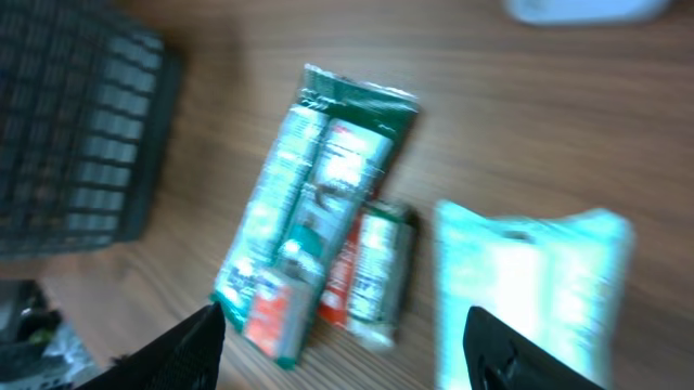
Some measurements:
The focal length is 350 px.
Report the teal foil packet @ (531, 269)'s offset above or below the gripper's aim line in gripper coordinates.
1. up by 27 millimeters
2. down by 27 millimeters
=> 2. down by 27 millimeters
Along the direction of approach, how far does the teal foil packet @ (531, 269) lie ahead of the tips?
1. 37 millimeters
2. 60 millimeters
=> 2. 60 millimeters
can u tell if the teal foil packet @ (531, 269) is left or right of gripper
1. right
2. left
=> 1. right
